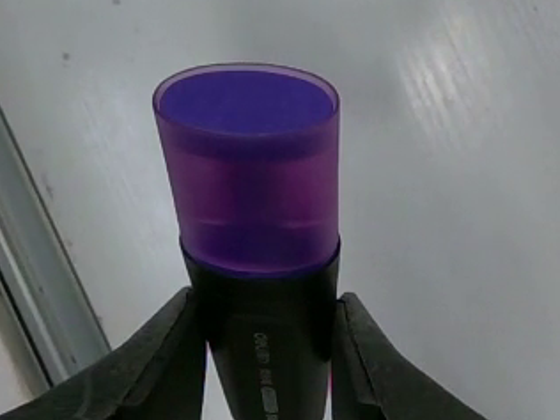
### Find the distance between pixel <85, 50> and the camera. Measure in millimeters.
Roughly 354 mm

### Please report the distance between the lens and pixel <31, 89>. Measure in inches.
Roughly 14.3 in

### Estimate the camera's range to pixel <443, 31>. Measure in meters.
Roughly 0.316 m

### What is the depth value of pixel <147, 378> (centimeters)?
Roughly 9.5 cm

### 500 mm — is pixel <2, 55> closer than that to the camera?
Yes

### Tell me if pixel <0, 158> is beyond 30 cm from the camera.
Yes

